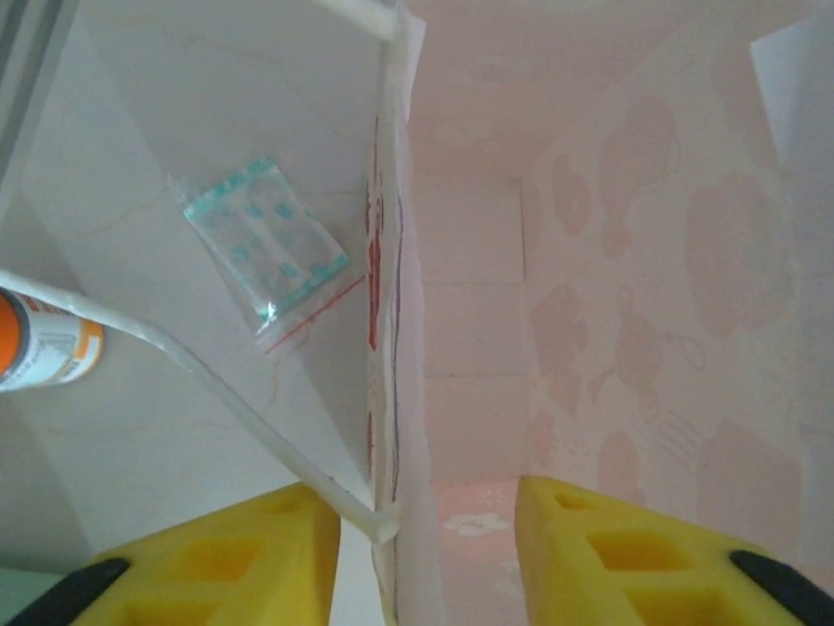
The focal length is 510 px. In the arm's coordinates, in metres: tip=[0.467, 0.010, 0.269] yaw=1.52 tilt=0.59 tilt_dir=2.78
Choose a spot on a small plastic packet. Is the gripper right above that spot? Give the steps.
Small plastic packet: pixel (279, 260)
Where the gripper would land: (350, 407)
Error right in the image ≈ -0.046 m
Error up in the image ≈ 0.094 m
Image right, in the arm's axes = (cos(yaw), sin(yaw)) = (cos(1.52), sin(1.52)) = (0.051, 0.999)
Image up, in the arm's axes = (-sin(yaw), cos(yaw)) = (-0.999, 0.051)
Move = error right × image right + error up × image up = -0.046 × (0.051, 0.999) + 0.094 × (-0.999, 0.051) = (-0.096, -0.041) m
Target = tip + move = (0.467, 0.010) + (-0.096, -0.041) = (0.371, -0.031) m
Distance to move = √((-0.096)² + (-0.041)²) = 0.104 m
Lined up (within 0.02 m)? 0.104 ≥ 0.02, so no
